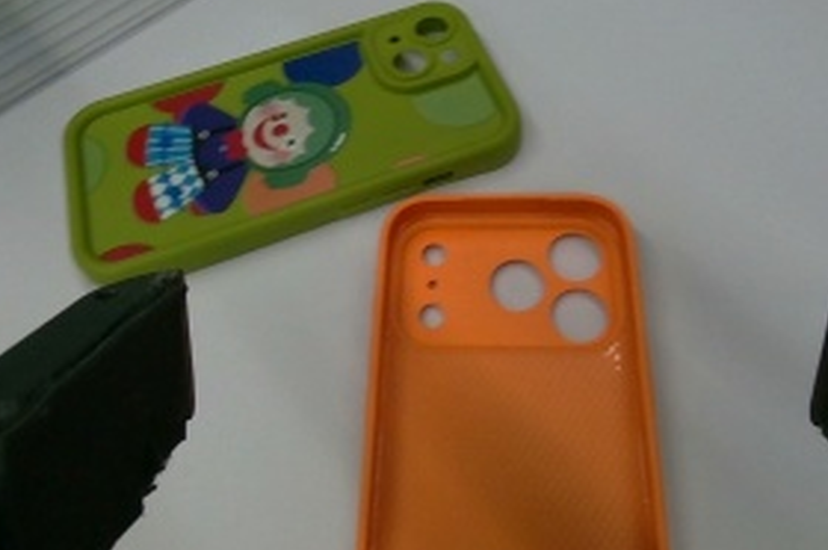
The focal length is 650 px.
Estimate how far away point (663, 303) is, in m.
0.191
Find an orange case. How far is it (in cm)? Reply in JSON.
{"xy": [513, 498], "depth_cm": 16.7}
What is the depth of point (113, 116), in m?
0.230
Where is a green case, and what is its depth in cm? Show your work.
Pixel: (243, 152)
Edges: (68, 208), (501, 77)
Size in the image = √((501 - 68)² + (208 - 77)²) = 452 px
Real size ≈ 15.0 cm
Distance = focal length × real size / size in the image = 650 × 15.0 / 452 = 21.6 cm
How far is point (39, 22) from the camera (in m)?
0.274
